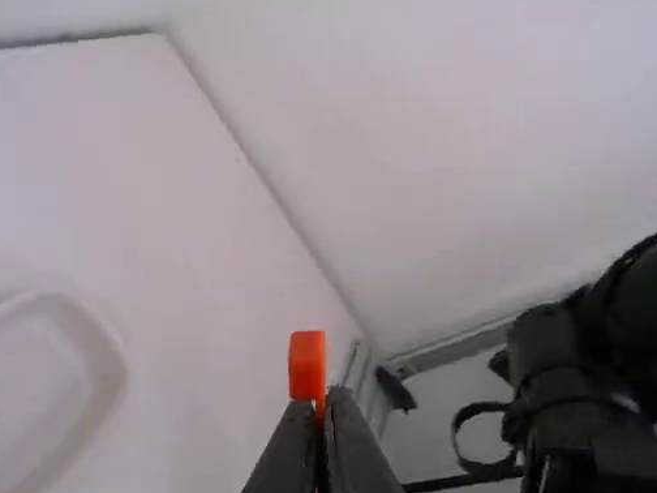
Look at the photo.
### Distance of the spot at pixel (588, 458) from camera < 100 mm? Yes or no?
No

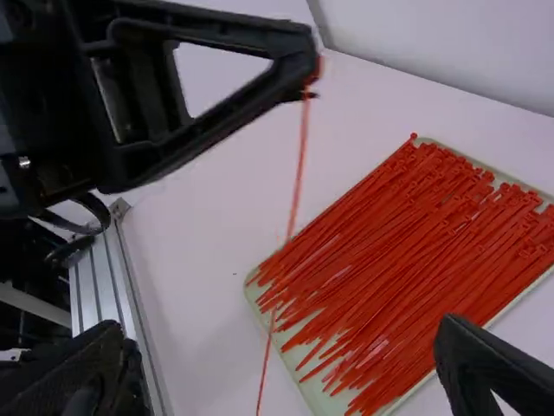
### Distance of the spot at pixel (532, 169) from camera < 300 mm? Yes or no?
No

